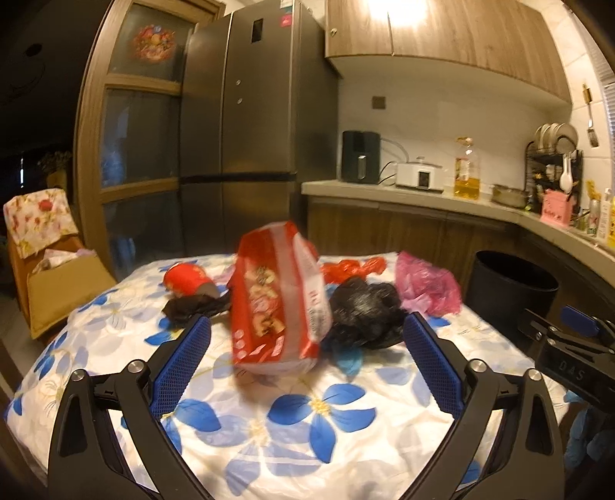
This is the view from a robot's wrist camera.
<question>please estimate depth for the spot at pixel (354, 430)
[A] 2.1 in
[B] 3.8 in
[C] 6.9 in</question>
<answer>C</answer>
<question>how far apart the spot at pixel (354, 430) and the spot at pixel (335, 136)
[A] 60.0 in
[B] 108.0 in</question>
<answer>A</answer>
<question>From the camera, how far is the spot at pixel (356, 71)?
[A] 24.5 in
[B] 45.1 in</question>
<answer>B</answer>
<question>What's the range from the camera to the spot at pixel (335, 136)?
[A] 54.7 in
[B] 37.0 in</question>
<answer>A</answer>
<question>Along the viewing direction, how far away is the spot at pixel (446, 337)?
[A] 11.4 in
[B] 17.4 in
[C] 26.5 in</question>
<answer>A</answer>
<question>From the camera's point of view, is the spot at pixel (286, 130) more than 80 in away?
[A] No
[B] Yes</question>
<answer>A</answer>
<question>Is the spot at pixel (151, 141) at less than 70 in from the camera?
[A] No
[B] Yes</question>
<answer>B</answer>
